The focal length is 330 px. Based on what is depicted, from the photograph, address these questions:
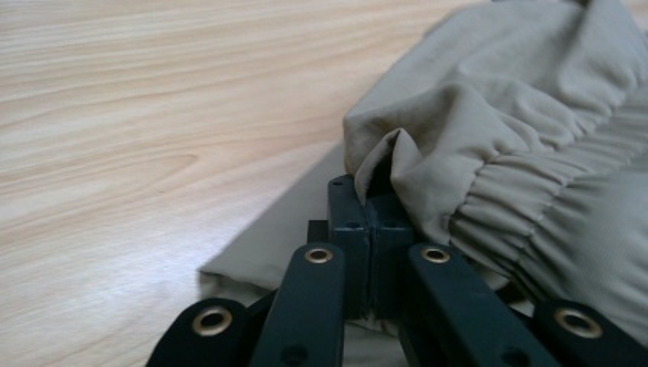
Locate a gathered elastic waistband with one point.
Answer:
(520,207)

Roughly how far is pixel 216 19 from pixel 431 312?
0.23 metres

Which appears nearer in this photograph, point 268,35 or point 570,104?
point 570,104

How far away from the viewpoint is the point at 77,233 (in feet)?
0.48

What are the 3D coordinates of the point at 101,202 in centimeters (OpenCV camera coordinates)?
(-10.5, 0.9, 15.5)

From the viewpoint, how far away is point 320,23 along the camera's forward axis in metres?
0.23

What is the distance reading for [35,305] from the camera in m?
0.13

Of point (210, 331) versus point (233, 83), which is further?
point (233, 83)

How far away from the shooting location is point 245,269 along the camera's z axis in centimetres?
13.5

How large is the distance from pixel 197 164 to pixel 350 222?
0.366 feet

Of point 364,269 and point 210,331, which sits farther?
point 364,269

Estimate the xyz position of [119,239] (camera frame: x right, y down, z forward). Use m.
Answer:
(-0.092, 0.025, 0.148)

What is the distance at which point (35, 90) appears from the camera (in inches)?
7.24

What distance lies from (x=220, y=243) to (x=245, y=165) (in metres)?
0.04

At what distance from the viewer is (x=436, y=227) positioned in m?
0.09

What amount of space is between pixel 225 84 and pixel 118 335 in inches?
5.45

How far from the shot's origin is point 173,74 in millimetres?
198

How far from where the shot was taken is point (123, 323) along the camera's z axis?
13.2 centimetres
